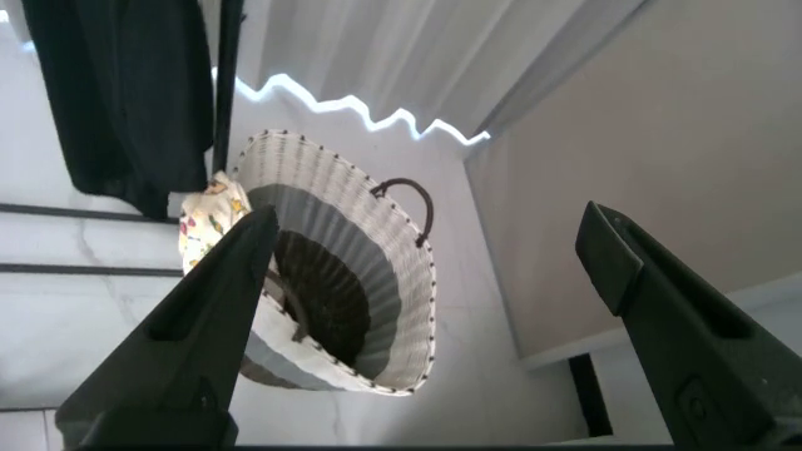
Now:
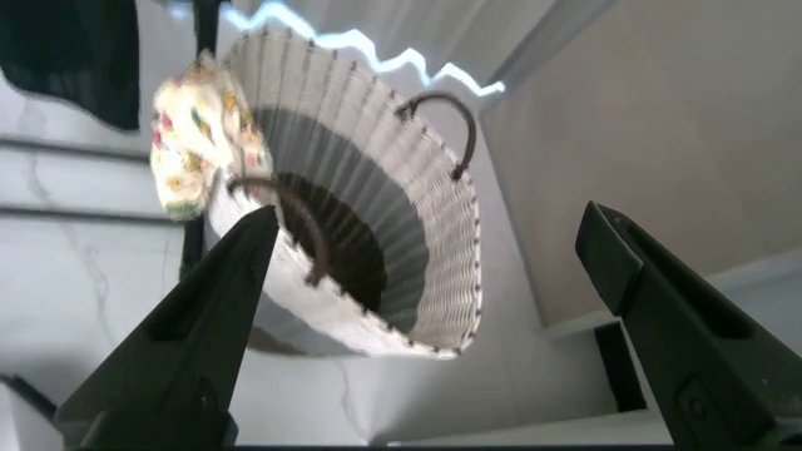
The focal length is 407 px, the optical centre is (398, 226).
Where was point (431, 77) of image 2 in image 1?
[421, 132]
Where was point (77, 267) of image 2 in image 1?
[115, 313]
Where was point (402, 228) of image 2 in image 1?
[382, 280]
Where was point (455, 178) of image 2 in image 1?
[418, 245]
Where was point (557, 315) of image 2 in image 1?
[532, 347]
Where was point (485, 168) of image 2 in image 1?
[470, 212]
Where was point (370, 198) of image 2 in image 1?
[356, 253]
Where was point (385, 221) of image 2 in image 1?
[368, 272]
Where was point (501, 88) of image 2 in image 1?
[487, 135]
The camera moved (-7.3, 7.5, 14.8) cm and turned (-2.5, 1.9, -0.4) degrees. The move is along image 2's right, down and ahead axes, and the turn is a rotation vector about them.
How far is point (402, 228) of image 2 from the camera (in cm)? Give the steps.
In image 1: (382, 280)
Lens distortion: small
With the camera's turn undone = (382, 280) rotated by (2.5, -1.9, 0.4) degrees = (368, 262)
Disparity in x = 368 - 402 = -34 px
Pixels from centre = 368 - 398 = -30 px
Depth = (focal length * move right - pixels from centre * move ahead) / disparity = (407 * (-7.3) - (-30) * 14.8) / (-34) = (-2971.1 - (-444)) / (-34) = -2527.1 / (-34) = 74.3 cm
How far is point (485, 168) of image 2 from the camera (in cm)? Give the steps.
In image 1: (470, 212)
Lens distortion: small
With the camera's turn undone = (470, 212) rotated by (2.5, -1.9, 0.4) degrees = (456, 195)
Disparity in x = 456 - 485 = -29 px
Pixels from centre = 456 - 398 = 58 px
Depth = (focal length * move right - pixels from centre * move ahead) / disparity = (407 * (-7.3) - 58 * 14.8) / (-29) = (-2971.1 - 858.4) / (-29) = -3829.5 / (-29) = 132.1 cm
